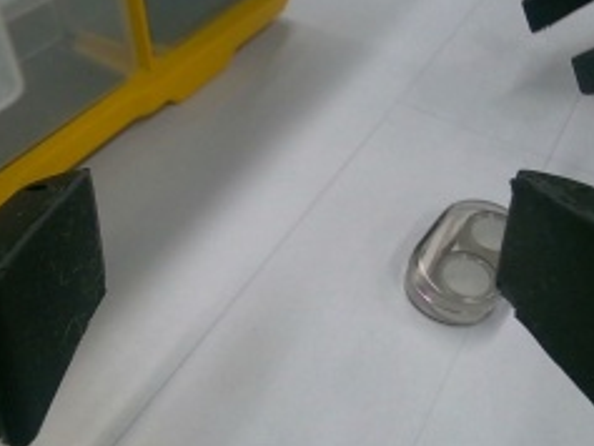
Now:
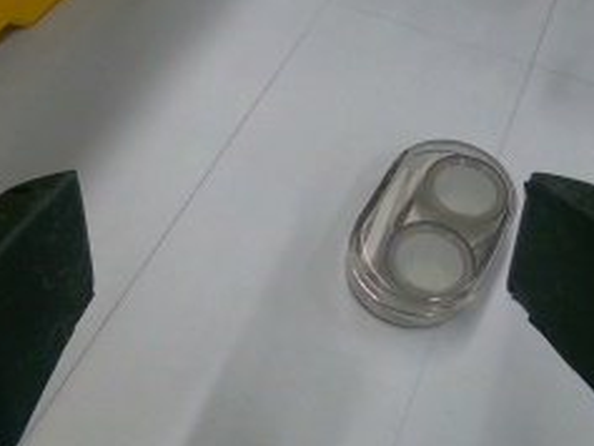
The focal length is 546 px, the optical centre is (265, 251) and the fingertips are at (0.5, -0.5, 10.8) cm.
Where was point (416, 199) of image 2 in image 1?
[458, 237]
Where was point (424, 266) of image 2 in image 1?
[463, 279]
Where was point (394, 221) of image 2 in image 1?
[442, 250]
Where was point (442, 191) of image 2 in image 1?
[476, 234]
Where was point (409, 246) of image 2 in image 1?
[452, 266]
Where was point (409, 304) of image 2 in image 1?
[451, 303]
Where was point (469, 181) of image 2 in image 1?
[496, 228]
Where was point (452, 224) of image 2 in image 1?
[482, 254]
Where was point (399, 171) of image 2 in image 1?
[446, 218]
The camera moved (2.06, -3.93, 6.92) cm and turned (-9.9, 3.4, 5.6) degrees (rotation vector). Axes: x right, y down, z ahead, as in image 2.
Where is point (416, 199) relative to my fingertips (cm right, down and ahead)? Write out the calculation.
Same point in image 1: (458, 237)
Lens distortion: small
Corrected for the turn = (458, 237) rotated by (9.9, -3.4, -5.6) degrees = (419, 125)
Parallax in y = 125 - 199 = -74 px
Pixels from centre = 125 - 251 = -126 px
Depth = (focal length * move down - pixels from centre * move ahead) / parallax = (546 * (-3.93) - (-126) * 6.92) / (-74) = (-2145.78 - (-871.92)) / (-74) = -1273.86 / (-74) = 17.2 cm
Right of the camera = (x - centre x) * depth / focal length = (416 - 265) * 17.2 / 546 = 4.8 cm
Down from the camera = (y - centre y) * depth / focal length = (199 - 251) * 17.2 / 546 = -1.6 cm
Offset = (right, down, depth) - fingertips = (4.8, -1.6, 17.2) - (0.5, -0.5, 10.8) = (4.3, -1.1, 6.4) cm
Between the fingers? no
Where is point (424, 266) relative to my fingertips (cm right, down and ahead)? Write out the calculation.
Same point in image 1: (463, 279)
Lens distortion: small
Corrected for the turn = (463, 279) rotated by (9.9, -3.4, -5.6) degrees = (426, 167)
Parallax in y = 167 - 266 = -99 px
Pixels from centre = 167 - 251 = -84 px
Depth = (focal length * move down - pixels from centre * move ahead) / parallax = (546 * (-3.93) - (-84) * 6.92) / (-99) = (-2145.78 - (-581.28)) / (-99) = -1564.5 / (-99) = 15.8 cm
Right of the camera = (x - centre x) * depth / focal length = (424 - 265) * 15.8 / 546 = 4.6 cm
Down from the camera = (y - centre y) * depth / focal length = (266 - 251) * 15.8 / 546 = 0.4 cm
Offset = (right, down, depth) - fingertips = (4.6, 0.4, 15.8) - (0.5, -0.5, 10.8) = (4.1, 0.9, 5.0) cm
Between the fingers? no
